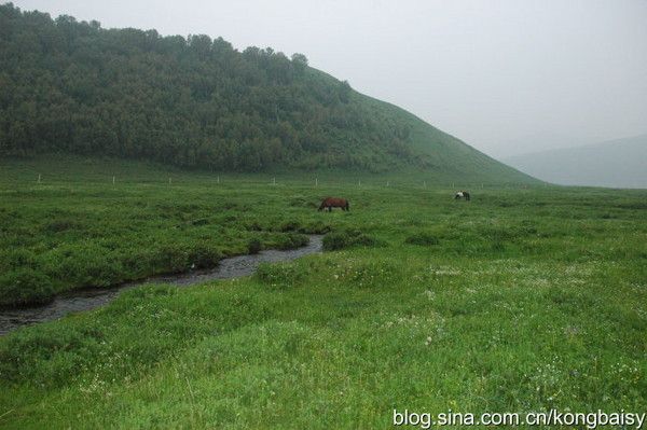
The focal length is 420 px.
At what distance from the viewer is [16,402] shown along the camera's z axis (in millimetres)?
9195

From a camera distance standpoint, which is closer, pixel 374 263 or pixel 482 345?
pixel 482 345

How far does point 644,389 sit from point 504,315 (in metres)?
4.49

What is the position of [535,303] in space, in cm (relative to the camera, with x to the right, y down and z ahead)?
(638, 266, 1264)

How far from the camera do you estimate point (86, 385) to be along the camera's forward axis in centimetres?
977

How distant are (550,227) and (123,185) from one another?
63.3 meters

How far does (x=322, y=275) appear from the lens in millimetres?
20062

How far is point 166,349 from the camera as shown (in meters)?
11.6

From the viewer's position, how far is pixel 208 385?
8.49 m

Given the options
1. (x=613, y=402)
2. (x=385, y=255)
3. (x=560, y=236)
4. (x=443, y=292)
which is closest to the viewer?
(x=613, y=402)

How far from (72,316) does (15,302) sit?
12.8 ft

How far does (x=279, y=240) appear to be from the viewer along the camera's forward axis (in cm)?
3241

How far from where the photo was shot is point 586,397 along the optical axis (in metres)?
7.45

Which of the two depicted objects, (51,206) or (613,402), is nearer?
(613,402)

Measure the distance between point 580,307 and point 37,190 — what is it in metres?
57.5

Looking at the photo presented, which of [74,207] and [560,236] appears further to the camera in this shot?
[74,207]

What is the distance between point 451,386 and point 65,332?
1072 cm

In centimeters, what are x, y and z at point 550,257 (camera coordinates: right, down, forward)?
(1258, 233, 2327)

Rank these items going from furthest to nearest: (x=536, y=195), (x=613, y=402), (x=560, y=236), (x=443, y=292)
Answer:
1. (x=536, y=195)
2. (x=560, y=236)
3. (x=443, y=292)
4. (x=613, y=402)

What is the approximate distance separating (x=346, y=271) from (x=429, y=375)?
11.7 meters

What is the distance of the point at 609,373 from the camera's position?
8047 millimetres

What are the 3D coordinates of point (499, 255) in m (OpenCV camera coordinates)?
(10.31, 2.40, 24.56)

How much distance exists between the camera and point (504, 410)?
714 centimetres
